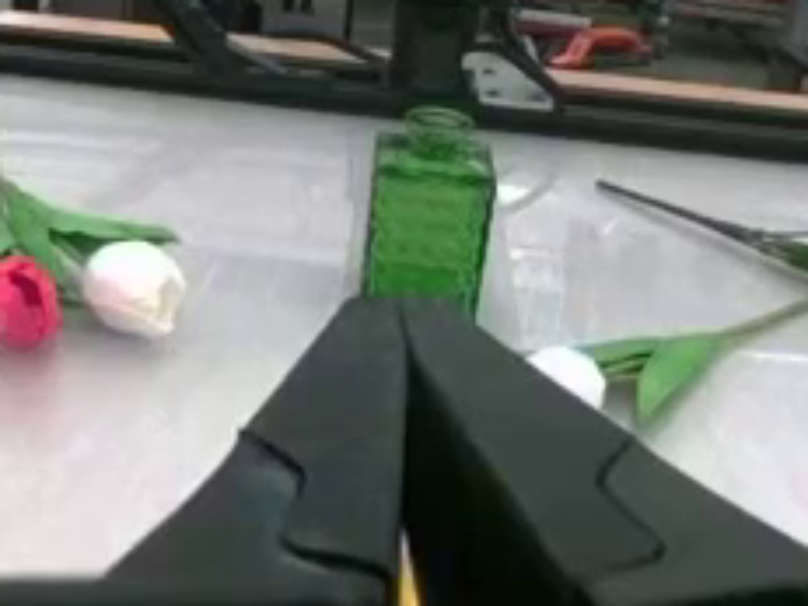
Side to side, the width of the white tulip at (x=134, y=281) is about 1.6 in.
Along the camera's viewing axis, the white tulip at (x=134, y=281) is 17.6 in out.
